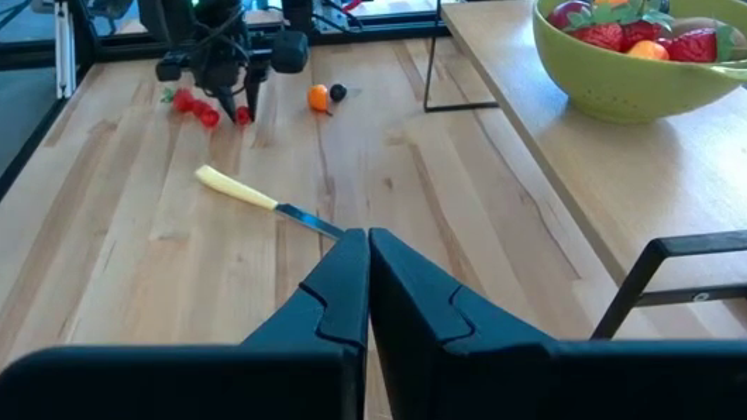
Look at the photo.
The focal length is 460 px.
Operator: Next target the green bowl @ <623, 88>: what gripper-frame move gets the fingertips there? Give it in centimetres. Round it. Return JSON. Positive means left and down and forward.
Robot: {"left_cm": -18, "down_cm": -1, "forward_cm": 20}
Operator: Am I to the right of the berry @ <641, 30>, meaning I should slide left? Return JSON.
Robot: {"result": false}
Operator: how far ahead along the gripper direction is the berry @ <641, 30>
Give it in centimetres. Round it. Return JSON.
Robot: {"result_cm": 21}
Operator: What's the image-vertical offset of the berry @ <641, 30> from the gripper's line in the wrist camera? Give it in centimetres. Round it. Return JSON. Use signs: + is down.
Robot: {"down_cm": -4}
